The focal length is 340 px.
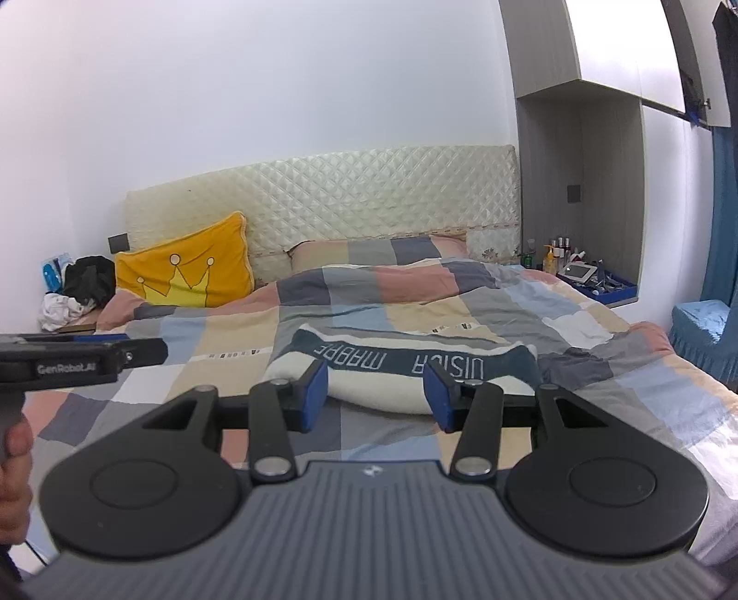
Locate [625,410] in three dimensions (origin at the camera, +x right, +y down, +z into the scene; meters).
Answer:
(0.430, 0.211, 0.447)

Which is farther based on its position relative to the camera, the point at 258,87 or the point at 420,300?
the point at 258,87

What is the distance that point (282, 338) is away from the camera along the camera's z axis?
0.894 metres

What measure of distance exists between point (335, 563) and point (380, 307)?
3.363 ft

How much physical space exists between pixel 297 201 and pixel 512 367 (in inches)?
42.19

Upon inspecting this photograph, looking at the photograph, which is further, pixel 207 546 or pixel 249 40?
pixel 249 40

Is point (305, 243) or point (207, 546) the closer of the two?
point (207, 546)

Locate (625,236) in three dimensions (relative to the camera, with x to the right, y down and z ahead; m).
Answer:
(1.124, -0.232, 1.233)

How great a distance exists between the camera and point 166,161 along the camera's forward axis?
4.244 feet

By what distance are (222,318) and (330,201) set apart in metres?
0.636

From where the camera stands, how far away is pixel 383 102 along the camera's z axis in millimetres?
1341

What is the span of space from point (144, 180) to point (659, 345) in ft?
6.558

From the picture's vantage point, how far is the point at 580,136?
1.380 metres

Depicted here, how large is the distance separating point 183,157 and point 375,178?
887mm

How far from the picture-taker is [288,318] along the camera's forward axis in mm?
1003

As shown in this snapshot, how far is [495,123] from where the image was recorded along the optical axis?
4.646 ft

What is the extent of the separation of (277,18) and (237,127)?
0.568 m

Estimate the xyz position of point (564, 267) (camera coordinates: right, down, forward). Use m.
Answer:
(0.881, -0.096, 1.427)

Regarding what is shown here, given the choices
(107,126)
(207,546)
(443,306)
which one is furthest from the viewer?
(107,126)

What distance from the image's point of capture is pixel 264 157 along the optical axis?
134.6 centimetres

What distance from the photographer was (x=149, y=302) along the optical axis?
109.2cm

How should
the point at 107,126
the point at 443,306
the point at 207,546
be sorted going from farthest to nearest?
the point at 107,126 → the point at 443,306 → the point at 207,546

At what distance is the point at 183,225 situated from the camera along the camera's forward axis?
1281mm
